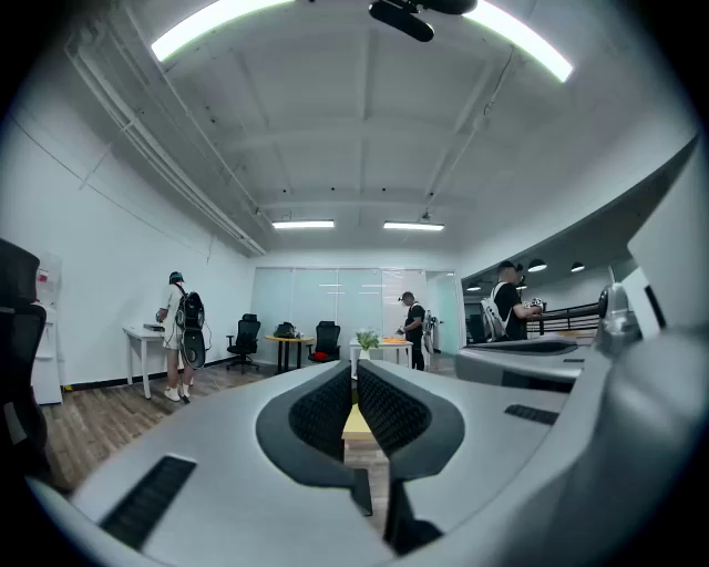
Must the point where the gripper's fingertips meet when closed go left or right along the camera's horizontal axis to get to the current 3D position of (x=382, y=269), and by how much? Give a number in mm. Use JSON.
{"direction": "right", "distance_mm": 753}

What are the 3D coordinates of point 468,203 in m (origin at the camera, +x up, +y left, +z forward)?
(1.982, -2.889, 3.531)

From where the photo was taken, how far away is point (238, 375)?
2524 mm

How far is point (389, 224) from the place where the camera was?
3156 mm

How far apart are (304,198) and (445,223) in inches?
149.66

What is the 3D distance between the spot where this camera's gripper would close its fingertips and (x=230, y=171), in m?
2.997

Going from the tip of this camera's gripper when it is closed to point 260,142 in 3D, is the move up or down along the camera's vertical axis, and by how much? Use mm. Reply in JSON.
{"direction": "up", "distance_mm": 2396}

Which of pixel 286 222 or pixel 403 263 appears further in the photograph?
pixel 403 263

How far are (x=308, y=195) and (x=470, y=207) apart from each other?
3929 mm

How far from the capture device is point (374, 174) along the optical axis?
3066 millimetres

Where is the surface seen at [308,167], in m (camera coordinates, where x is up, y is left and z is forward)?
(2.236, 0.884, 2.864)

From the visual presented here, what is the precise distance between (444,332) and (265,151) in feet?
19.127

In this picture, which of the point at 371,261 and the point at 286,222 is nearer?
the point at 286,222

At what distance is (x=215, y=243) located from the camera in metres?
2.974

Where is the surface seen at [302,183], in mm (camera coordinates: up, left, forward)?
(2118, 1089, 3227)

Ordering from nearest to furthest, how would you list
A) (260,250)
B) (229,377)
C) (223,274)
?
(229,377) < (223,274) < (260,250)

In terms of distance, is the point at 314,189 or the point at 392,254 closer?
the point at 314,189

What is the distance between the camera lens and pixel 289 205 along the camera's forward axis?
11.365ft

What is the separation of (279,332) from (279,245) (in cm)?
253.3

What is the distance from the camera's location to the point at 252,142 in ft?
6.809

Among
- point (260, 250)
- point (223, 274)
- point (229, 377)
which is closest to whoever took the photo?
point (229, 377)

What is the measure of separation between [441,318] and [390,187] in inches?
139.47

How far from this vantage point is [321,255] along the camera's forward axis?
14.387 ft

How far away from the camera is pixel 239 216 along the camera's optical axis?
134.56 inches

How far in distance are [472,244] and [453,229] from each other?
3.081 ft

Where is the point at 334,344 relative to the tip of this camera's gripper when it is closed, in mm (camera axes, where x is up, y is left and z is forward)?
(-1279, 419, 3255)

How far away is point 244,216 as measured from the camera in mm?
3592
